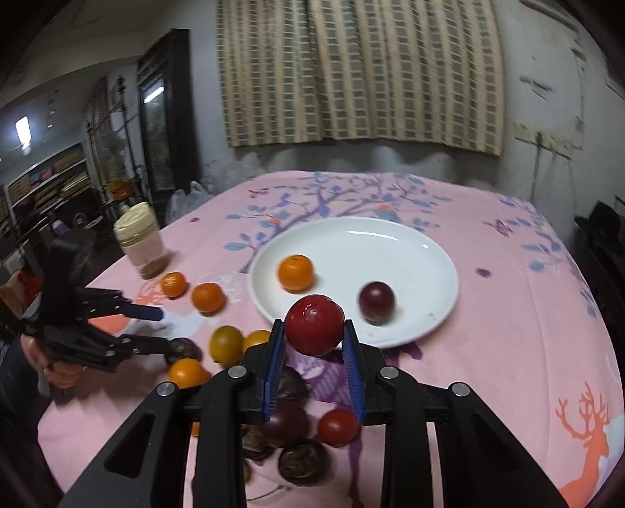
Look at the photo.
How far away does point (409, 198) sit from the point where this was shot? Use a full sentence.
Point (409, 198) appears at a camera distance of 0.51 meters.

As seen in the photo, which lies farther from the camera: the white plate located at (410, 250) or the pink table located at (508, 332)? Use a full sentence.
Between the white plate located at (410, 250) and the pink table located at (508, 332), the more distant from the lens is the white plate.

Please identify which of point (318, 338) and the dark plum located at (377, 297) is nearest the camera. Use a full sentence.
From the camera's viewpoint, the closer of point (318, 338) and the dark plum located at (377, 297) is point (318, 338).

